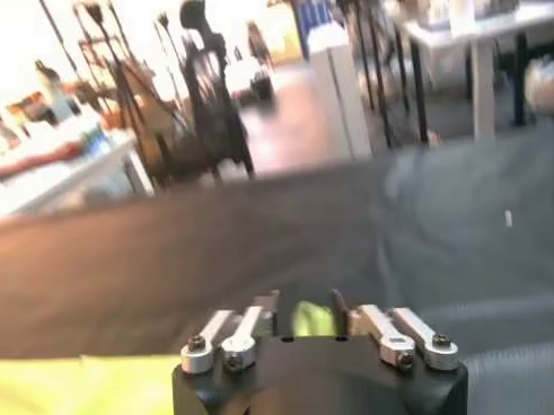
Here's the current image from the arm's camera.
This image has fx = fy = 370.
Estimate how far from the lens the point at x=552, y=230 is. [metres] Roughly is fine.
0.28 metres.
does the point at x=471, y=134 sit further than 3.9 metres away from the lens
Nope.
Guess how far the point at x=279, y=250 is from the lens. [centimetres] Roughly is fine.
37 centimetres.
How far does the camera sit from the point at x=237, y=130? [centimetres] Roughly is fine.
203 centimetres.
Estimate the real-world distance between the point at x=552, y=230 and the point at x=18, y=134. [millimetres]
3405 millimetres.
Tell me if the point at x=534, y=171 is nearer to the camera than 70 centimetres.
Yep.
